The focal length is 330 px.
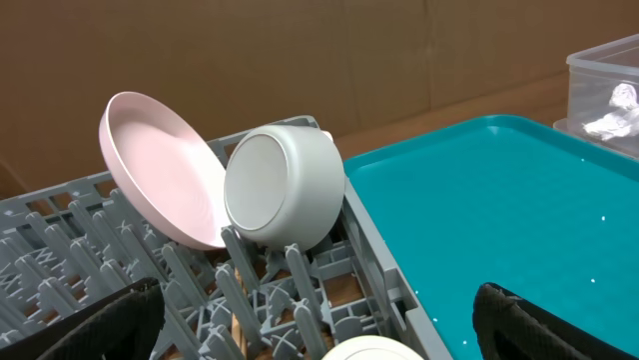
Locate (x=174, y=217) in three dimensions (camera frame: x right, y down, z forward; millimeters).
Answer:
(-138, 34, 304)

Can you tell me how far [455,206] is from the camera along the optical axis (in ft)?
1.228

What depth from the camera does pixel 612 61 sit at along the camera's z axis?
42.6cm

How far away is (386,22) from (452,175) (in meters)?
0.293

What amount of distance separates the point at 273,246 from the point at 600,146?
40.3 cm

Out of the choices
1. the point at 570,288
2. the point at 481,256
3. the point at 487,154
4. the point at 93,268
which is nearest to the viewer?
the point at 570,288

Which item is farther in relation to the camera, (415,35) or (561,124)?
(415,35)

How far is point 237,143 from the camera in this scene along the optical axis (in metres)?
0.463

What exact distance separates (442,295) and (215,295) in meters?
0.213

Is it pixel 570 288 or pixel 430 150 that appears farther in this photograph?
pixel 430 150

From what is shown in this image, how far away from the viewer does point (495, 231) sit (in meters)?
0.328

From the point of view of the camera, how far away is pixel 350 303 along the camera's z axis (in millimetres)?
272

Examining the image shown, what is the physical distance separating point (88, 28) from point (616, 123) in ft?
2.389

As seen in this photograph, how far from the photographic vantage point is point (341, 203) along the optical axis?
0.270 meters

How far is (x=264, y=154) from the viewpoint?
266 millimetres

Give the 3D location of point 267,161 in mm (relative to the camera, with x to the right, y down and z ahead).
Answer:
(-43, -16, 263)

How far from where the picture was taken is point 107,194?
1.524ft
